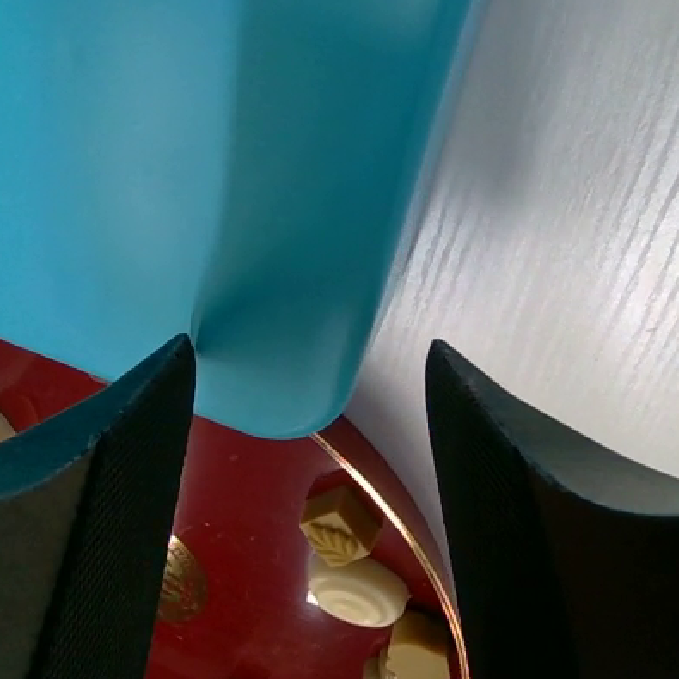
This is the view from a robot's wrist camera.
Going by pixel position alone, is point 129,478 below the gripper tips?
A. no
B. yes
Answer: B.
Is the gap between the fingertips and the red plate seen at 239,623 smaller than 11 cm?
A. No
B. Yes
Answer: A.
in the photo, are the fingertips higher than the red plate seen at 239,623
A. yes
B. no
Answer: A.
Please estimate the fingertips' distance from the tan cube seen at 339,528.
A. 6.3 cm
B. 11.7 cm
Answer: B.
